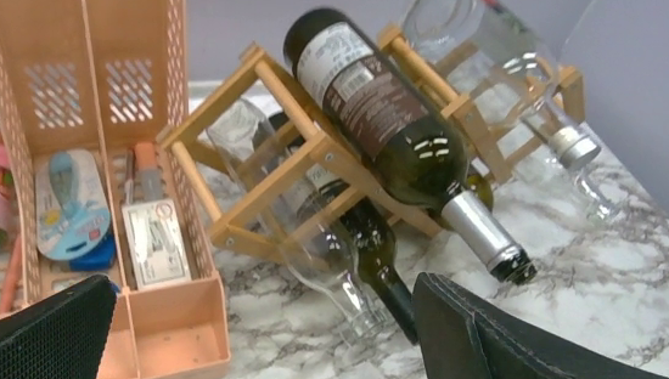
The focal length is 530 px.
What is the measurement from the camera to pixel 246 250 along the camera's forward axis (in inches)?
17.36

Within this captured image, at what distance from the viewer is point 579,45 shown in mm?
1003

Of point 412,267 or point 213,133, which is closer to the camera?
point 213,133

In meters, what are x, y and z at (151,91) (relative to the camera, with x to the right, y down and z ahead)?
(-0.212, -0.113, 0.597)

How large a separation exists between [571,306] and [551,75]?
1.013 feet

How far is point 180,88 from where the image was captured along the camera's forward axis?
51.3 centimetres

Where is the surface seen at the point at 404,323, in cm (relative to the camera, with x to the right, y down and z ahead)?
(6.5, 12.7, 49.7)

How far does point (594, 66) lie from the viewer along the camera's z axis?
97.9 centimetres

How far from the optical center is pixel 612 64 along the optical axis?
947 millimetres

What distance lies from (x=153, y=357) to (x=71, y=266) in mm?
129

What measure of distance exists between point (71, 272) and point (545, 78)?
0.51m

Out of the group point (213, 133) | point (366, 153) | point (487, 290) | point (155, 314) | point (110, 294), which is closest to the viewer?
point (110, 294)

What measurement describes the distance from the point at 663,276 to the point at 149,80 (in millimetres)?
714

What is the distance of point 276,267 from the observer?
0.60 meters

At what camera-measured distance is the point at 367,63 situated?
0.45 metres

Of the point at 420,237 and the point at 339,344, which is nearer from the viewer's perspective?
the point at 339,344

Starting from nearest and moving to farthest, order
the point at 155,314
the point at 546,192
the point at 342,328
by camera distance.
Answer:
1. the point at 155,314
2. the point at 342,328
3. the point at 546,192

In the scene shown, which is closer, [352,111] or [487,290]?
[352,111]

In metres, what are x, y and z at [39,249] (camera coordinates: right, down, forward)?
(-0.303, 0.061, 0.511)

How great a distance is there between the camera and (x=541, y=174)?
2.705 ft

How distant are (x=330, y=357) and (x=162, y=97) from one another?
34.9cm

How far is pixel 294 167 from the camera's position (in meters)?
0.41

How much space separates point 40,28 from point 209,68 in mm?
297
